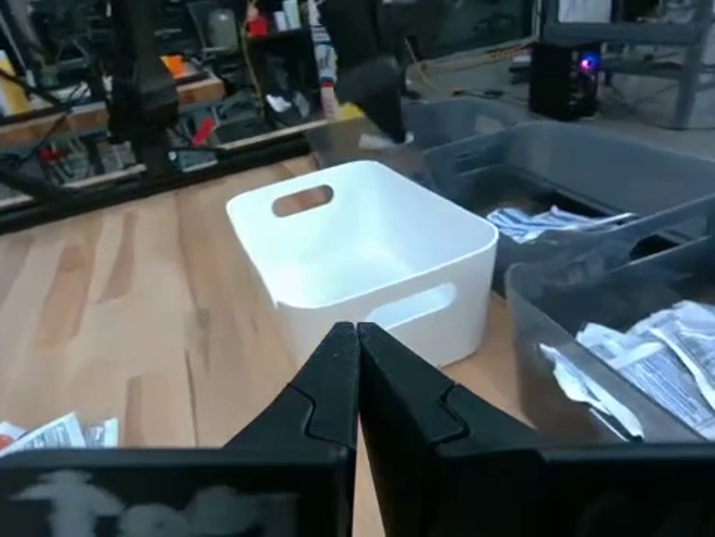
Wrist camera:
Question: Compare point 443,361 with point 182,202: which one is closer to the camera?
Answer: Point 443,361 is the nearer one.

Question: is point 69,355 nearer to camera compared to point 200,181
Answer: yes

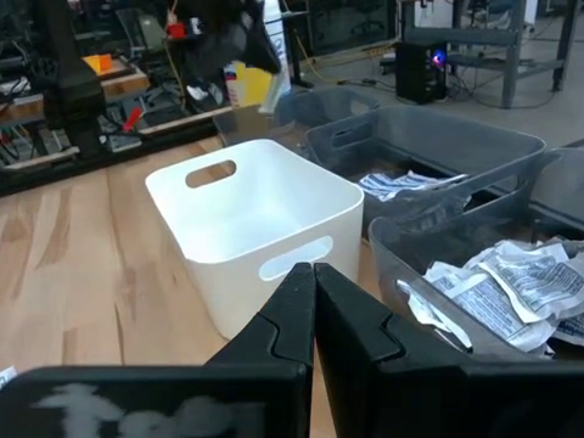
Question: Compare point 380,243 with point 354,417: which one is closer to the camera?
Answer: Point 354,417 is the nearer one.

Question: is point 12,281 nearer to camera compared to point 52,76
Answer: yes

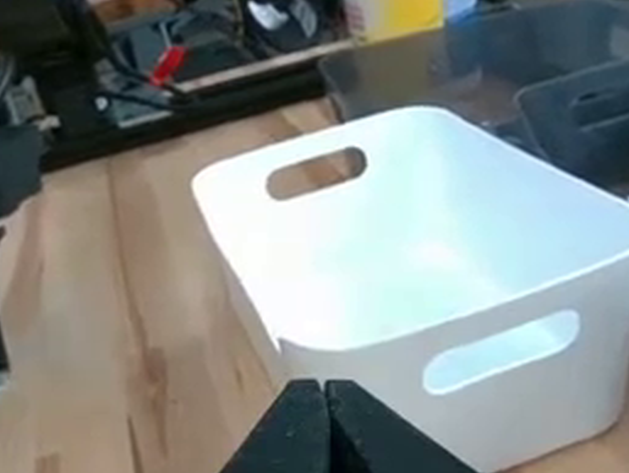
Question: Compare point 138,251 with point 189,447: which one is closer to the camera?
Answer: Point 189,447 is the nearer one.

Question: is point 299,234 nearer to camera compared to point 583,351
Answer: no

